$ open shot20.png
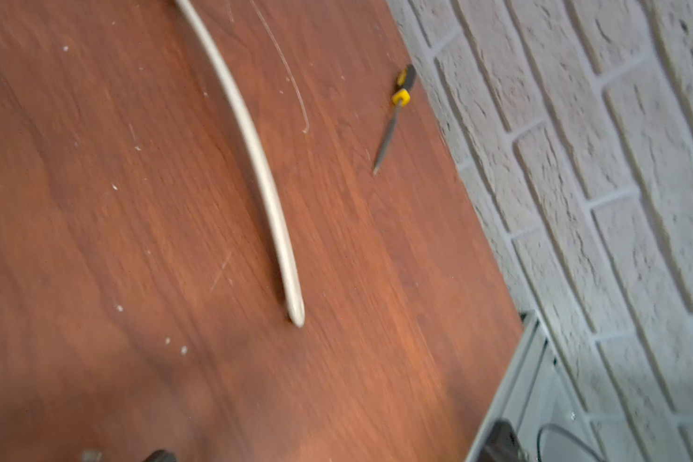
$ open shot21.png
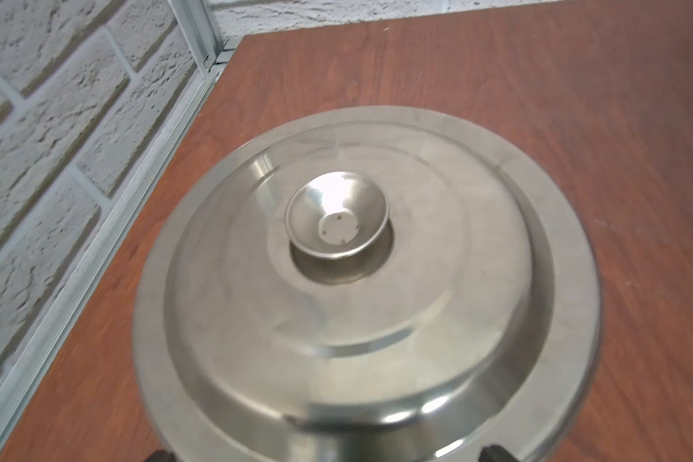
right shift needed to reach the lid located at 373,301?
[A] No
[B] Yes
B
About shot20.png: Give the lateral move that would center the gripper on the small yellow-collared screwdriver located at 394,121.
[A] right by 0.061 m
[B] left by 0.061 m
A
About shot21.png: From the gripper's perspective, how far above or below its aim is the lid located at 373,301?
Up by 0.014 m.
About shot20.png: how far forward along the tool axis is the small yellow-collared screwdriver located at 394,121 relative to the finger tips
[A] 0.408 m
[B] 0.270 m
B
